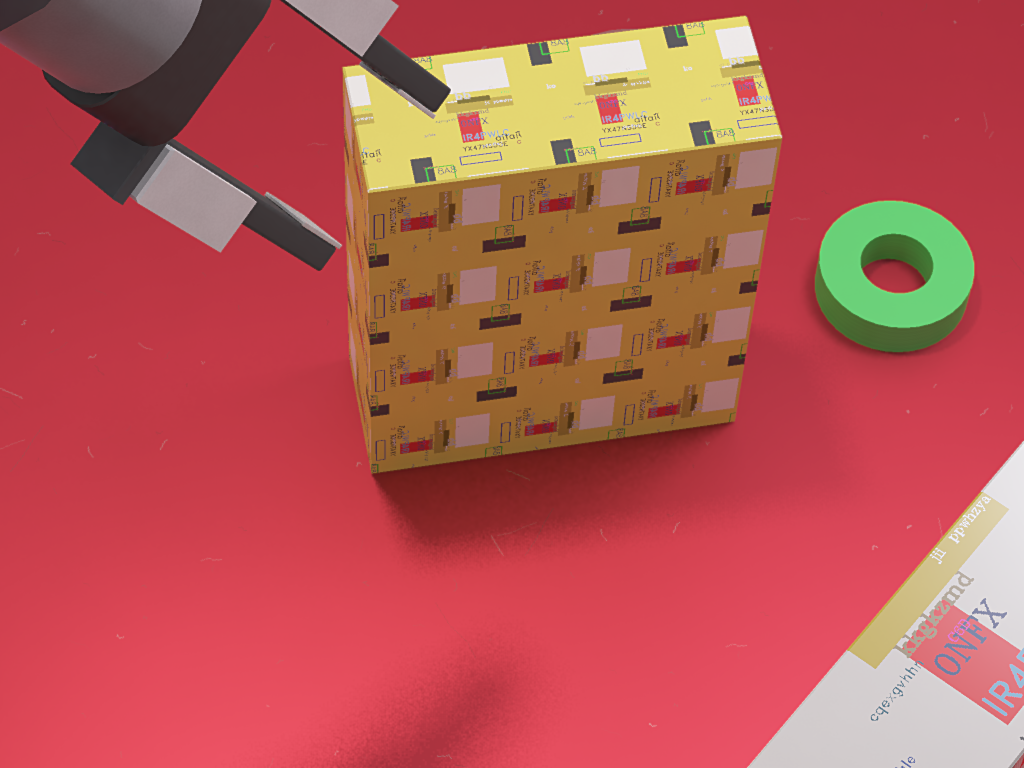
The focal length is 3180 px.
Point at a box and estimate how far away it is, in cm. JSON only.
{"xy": [556, 242], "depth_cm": 122.3}
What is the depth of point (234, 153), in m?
1.431
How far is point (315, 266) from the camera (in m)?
1.083
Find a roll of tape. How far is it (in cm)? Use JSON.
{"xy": [881, 308], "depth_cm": 137.2}
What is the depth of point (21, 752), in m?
1.266
